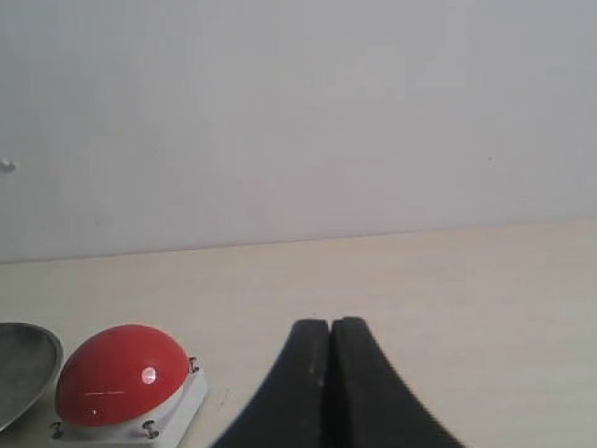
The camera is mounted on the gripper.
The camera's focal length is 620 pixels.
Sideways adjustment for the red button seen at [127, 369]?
left by 0.129 m
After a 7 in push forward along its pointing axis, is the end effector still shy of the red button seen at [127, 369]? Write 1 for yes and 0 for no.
1
